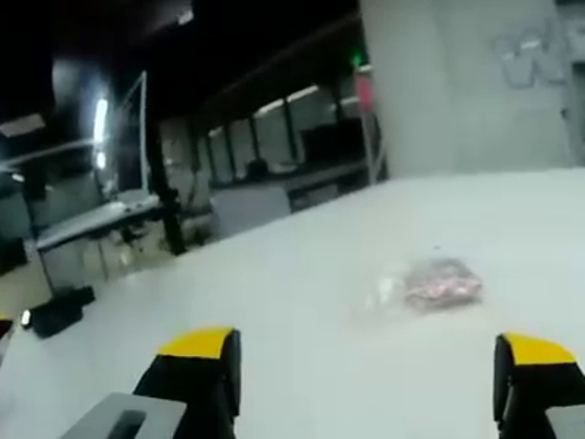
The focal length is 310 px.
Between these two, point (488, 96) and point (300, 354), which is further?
point (488, 96)

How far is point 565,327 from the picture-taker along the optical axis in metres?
0.160

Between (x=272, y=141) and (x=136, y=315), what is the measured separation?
14.184ft

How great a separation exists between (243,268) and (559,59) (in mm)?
2682

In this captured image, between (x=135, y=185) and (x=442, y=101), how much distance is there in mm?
2413

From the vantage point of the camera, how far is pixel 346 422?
164mm

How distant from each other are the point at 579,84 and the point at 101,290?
291.2cm

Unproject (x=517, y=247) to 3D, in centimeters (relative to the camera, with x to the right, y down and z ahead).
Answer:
(27.8, 4.2, 31.6)

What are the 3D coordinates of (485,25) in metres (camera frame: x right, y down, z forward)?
(1.547, -1.639, 1.876)

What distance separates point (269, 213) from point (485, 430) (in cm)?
232.4

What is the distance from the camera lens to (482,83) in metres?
2.075

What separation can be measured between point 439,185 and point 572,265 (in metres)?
0.629

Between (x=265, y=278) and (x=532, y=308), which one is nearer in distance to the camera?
(x=532, y=308)

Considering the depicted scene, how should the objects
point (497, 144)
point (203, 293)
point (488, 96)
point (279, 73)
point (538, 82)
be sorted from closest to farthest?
point (203, 293) → point (497, 144) → point (538, 82) → point (488, 96) → point (279, 73)

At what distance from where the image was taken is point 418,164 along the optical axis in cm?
252.7

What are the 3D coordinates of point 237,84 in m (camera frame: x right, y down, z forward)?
(-0.933, -2.035, 4.484)

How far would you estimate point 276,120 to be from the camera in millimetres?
4346

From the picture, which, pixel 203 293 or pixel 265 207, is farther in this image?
pixel 265 207

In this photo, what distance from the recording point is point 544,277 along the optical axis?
9.22 inches

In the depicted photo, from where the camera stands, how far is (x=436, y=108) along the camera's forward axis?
7.447ft

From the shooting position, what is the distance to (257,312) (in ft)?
1.113

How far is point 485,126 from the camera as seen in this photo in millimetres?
1037

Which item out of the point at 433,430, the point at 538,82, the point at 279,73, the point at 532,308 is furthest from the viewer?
the point at 279,73
